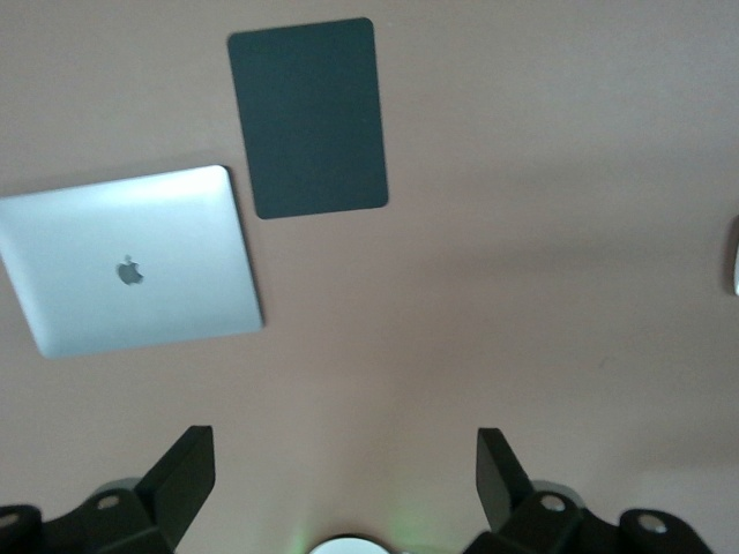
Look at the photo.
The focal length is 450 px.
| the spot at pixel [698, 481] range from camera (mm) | 669 |
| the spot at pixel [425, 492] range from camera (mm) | 673 |
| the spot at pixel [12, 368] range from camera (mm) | 608 |
